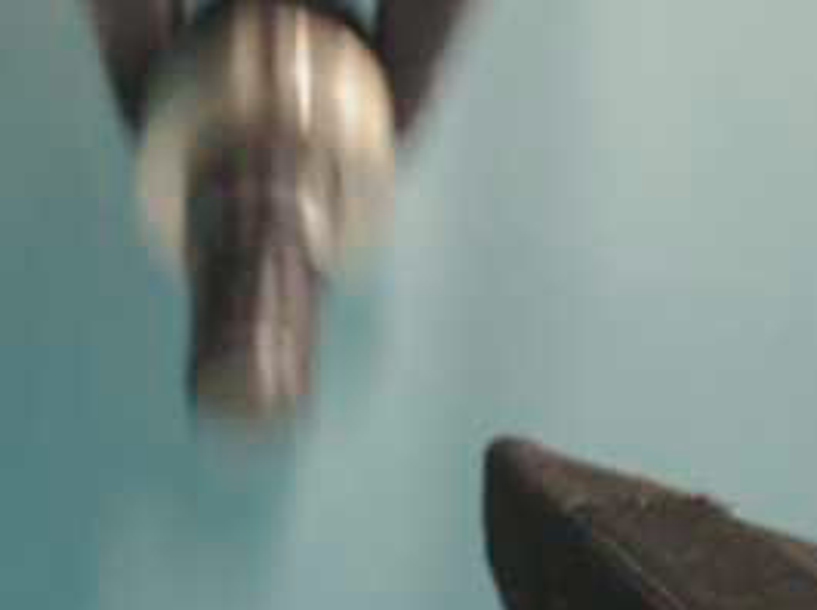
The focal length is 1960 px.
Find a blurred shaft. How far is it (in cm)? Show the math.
Location: (263, 238)
Edge pixels: (141, 130), (371, 227)
Apparent size = √((371 - 141)² + (227 - 130)²) = 250 px
Physical size ≈ 2.3 cm
Distance from the camera = focal length × physical size / apparent size = 1960 × 2.3 / 250 = 18.0 cm
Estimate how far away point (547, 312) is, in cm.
28.8
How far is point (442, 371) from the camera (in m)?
0.281
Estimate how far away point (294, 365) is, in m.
0.165
